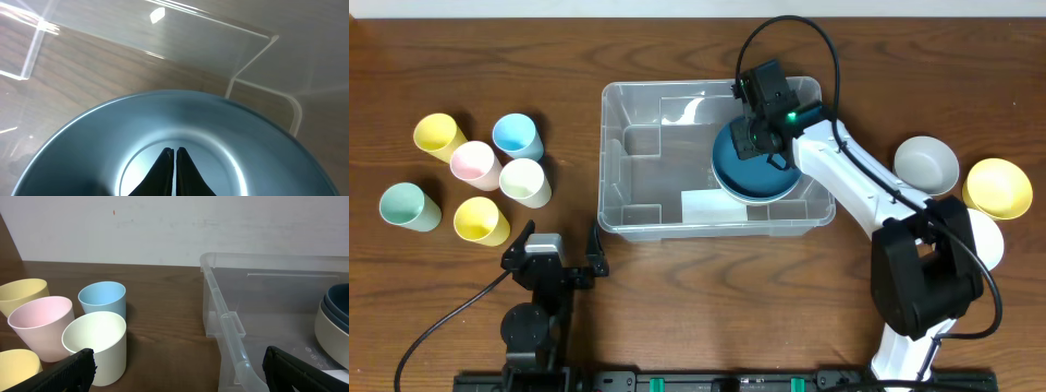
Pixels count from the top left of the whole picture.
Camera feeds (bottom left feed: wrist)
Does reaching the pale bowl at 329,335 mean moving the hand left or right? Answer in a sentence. In the photo, the pale bowl at 329,335 is found to the right of the gripper.
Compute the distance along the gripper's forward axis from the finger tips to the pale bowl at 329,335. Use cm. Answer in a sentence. The along-axis distance from the fingertips to the pale bowl at 329,335 works out to 14.7 cm.
